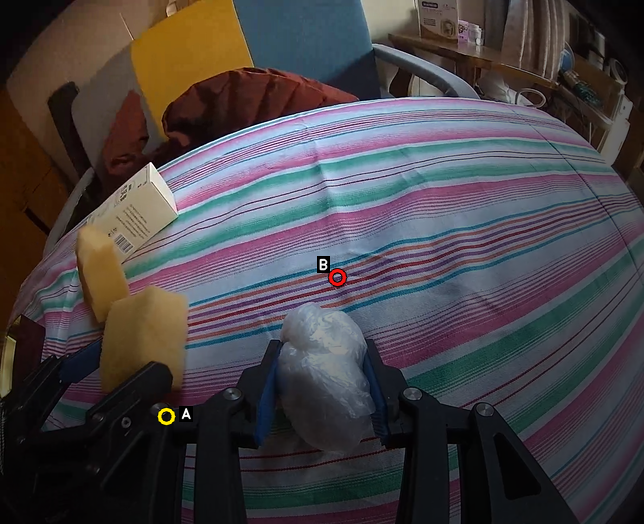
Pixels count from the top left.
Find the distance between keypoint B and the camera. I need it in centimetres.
14.6
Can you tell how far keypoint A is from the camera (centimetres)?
6.0
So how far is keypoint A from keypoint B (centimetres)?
11.4
